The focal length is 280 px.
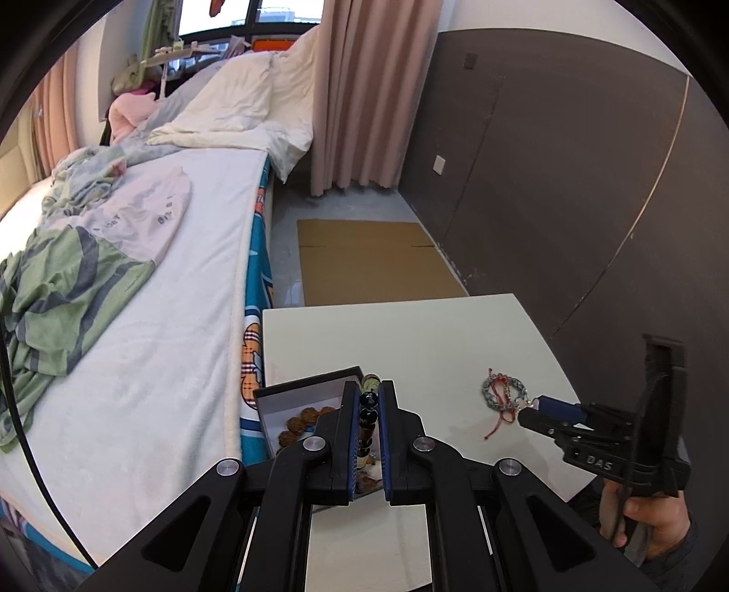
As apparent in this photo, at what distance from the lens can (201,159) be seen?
0.722m

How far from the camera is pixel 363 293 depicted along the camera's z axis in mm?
1065

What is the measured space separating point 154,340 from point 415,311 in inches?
14.51

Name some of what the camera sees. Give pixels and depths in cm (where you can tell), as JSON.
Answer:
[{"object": "dark wall", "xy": [570, 205], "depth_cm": 62.2}, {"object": "open black jewelry box", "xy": [301, 401], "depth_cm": 25.5}, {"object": "bed", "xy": [160, 319], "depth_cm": 30.8}, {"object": "dark beaded bracelet", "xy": [368, 410]}, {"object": "cardboard sheet", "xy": [374, 260], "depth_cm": 121.3}]

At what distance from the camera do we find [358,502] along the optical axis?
224 millimetres

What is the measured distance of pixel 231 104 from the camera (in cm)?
95.5

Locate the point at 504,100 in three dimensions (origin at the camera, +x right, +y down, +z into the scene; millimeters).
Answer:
(537, -841, 746)

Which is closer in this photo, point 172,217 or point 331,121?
point 172,217

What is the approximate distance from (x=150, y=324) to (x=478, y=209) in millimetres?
1162

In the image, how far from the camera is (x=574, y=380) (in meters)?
0.656

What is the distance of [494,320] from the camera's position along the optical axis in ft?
1.400

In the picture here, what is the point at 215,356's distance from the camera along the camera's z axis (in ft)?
0.967

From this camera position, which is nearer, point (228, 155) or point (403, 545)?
point (403, 545)

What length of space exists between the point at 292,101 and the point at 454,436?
5.340 feet

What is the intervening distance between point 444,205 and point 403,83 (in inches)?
30.17

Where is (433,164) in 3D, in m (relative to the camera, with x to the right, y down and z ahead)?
(0.363, -0.817, 1.317)

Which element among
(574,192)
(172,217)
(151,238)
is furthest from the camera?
(574,192)

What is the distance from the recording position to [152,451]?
201 millimetres
